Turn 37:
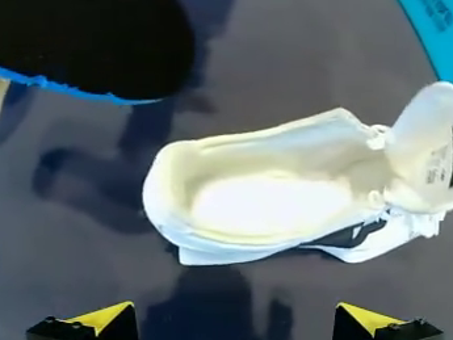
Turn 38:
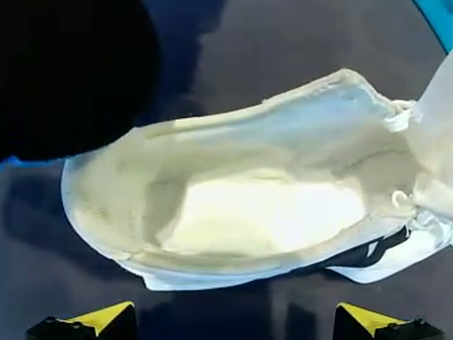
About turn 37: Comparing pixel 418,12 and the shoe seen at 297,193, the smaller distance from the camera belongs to the shoe seen at 297,193.
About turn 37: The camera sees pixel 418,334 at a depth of 6.2 centimeters.
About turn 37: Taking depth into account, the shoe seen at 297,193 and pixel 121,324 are 18.5 centimeters apart.
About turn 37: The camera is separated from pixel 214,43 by 31.3 centimeters.
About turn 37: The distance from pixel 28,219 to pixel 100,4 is 25.5 centimeters.
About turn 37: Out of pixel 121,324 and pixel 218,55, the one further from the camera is pixel 218,55.
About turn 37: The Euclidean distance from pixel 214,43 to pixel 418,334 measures 33.4 centimeters.
